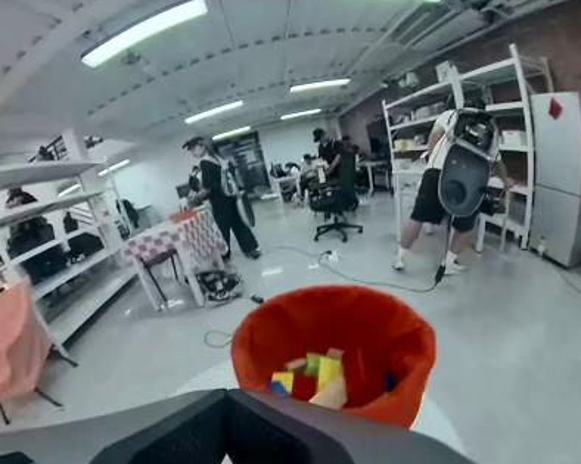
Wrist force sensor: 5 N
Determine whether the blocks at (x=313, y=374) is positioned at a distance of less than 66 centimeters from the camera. Yes
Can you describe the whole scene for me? This is a bright indoor workspace with long ceiling lights, white shelving and a shiny pale floor. Several people are standing or sitting around the room, some wearing gear on their backs. In front of the gripper is a round orange-red bin with colourful blocks inside.
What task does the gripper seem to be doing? Picking up or dropping off toy blocks
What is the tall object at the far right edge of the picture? It is a tall, pale cabinet that looks like a refrigerator, with a red diamond-shaped decoration on it.
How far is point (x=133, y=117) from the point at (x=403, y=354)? ~481.9 centimeters
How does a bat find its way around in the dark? Many bats make high-pitched calls and listen for the echoes to find their way.
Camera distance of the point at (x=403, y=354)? Looks like 18.6 centimeters.
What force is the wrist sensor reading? 5 N
